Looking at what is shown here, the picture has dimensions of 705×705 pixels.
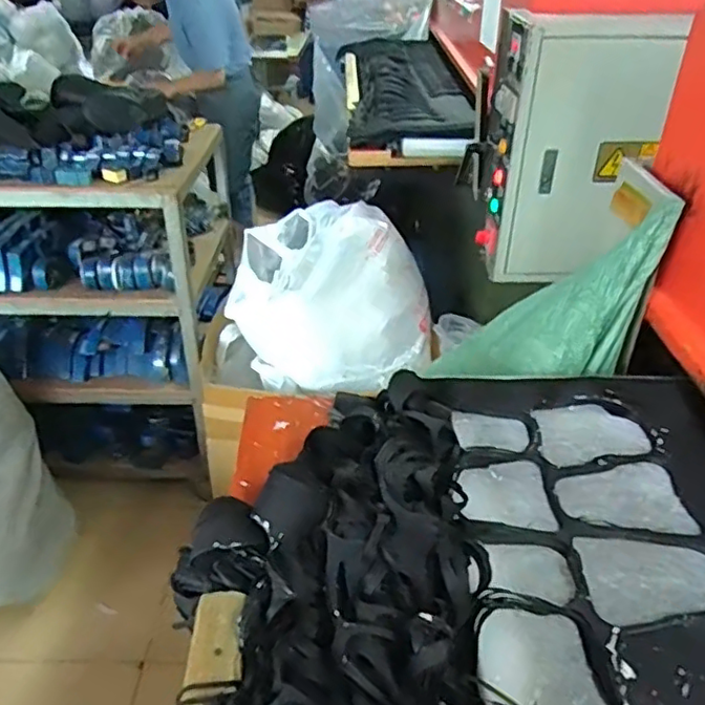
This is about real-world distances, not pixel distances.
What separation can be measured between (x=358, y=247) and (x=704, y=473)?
104.4 cm

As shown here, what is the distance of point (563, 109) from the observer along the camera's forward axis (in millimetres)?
1148

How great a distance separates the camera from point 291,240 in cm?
177.7

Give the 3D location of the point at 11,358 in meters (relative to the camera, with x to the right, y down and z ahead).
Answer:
(-1.002, 0.017, 1.860)

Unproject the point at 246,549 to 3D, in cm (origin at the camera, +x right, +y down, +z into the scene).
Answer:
(-9.4, 17.4, 56.2)

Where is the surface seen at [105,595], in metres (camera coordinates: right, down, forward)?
(-0.640, 0.629, 1.643)

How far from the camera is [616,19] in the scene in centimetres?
106.1

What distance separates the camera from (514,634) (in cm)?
50.0

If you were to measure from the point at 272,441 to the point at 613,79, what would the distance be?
87.6cm

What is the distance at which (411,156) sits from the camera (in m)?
1.70

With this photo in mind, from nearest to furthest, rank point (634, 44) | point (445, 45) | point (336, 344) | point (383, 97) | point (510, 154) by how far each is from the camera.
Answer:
point (634, 44), point (510, 154), point (336, 344), point (383, 97), point (445, 45)

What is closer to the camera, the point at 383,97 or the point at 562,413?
the point at 562,413

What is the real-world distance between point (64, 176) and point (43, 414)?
75.9 centimetres

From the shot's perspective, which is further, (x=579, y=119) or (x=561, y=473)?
(x=579, y=119)

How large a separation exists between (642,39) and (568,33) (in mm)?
120

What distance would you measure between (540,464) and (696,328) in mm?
248

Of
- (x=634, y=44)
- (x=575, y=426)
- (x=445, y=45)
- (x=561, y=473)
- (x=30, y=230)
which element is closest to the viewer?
(x=561, y=473)

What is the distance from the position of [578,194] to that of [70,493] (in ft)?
5.61

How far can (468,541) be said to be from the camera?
546 mm

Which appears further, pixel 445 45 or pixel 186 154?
pixel 445 45

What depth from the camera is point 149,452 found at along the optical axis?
2.02 m

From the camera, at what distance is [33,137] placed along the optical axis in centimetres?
171.4

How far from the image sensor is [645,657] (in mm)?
487
